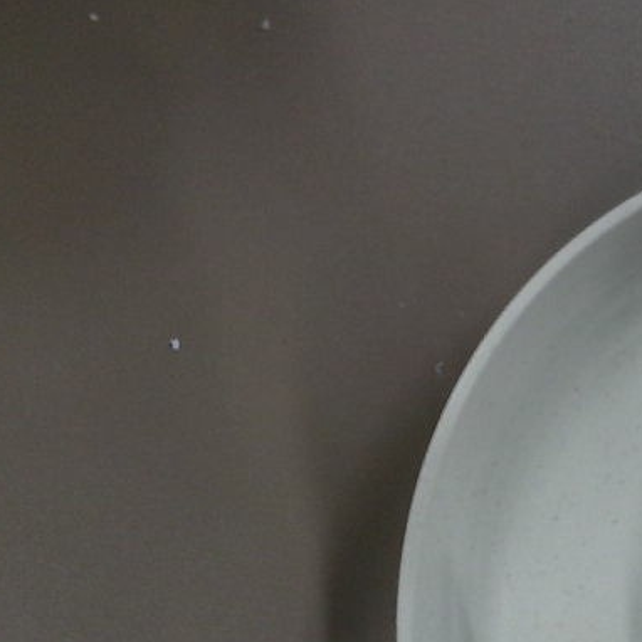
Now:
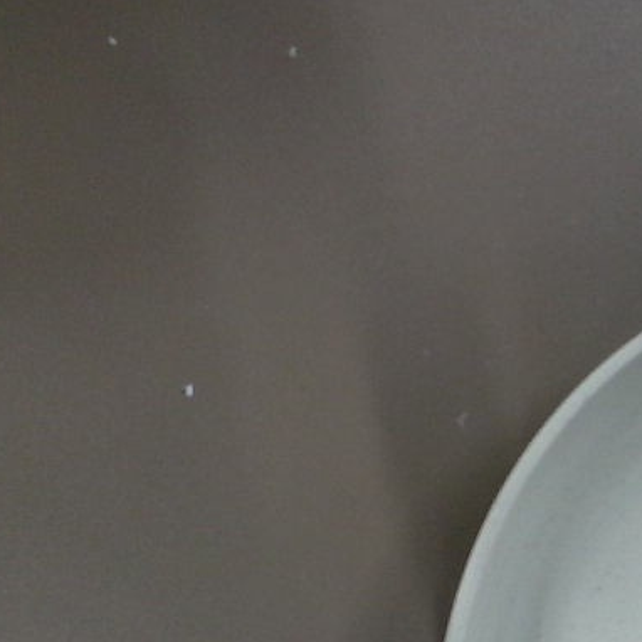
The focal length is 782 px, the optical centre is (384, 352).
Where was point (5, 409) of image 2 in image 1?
out of view
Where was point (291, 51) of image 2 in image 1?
[264, 23]
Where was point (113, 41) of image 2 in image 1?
[94, 17]
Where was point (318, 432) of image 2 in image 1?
[298, 386]
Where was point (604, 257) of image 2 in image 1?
[568, 214]
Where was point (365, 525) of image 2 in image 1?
[345, 474]
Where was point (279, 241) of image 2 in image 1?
[257, 203]
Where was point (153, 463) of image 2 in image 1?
[140, 418]
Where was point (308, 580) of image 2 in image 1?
[291, 528]
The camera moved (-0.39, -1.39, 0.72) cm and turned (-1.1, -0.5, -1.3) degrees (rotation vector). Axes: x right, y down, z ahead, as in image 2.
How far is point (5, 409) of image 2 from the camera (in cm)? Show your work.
Match in image 1: out of view, so can't triangulate
Depth ≈ 16.9 cm
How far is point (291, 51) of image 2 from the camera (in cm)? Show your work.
Match in image 1: (264, 23)
Lens distortion: small
Corrected for the turn = (264, 23) rotated by (1.1, 0.5, 1.3) degrees = (278, 3)
Parallax in y = 3 − 51 = -48 px
Pixels from centre = 3 − 352 = -349 px
Depth = (focal length × move down − pixels from centre × move ahead) ÷ parallax = (782 × (-1.39) − (-349) × 0.72) ÷ (-48) = (-1086.98 − (-251.28)) ÷ (-48) = -835.7 ÷ (-48) = 17.4 cm
